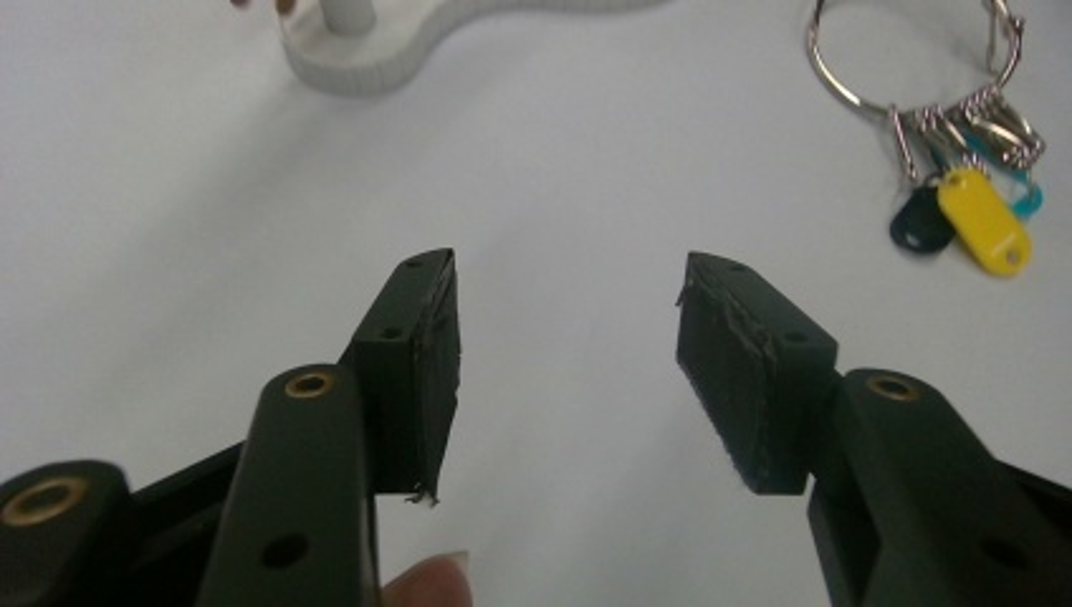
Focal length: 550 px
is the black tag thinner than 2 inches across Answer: Yes.
